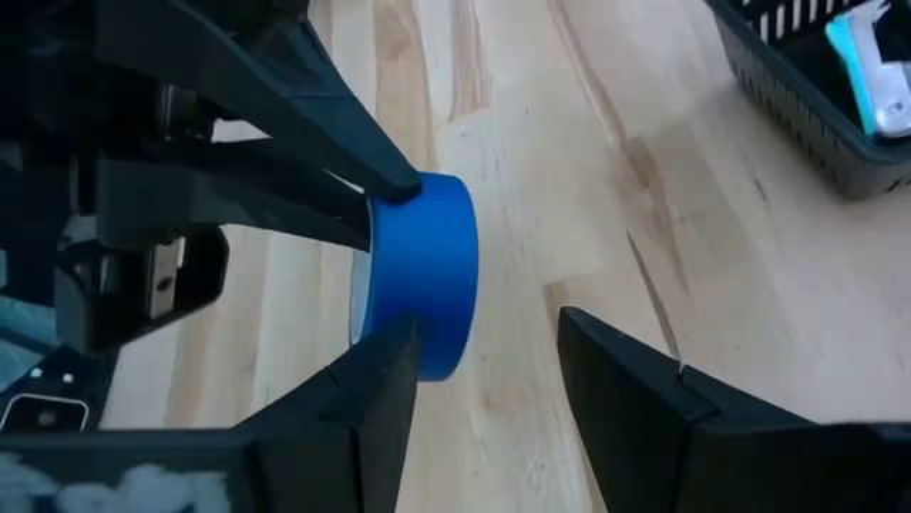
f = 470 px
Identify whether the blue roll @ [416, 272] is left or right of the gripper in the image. left
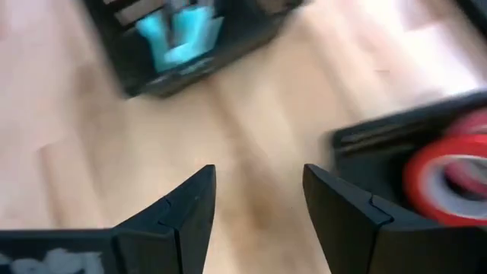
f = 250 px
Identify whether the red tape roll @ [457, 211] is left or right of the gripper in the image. right
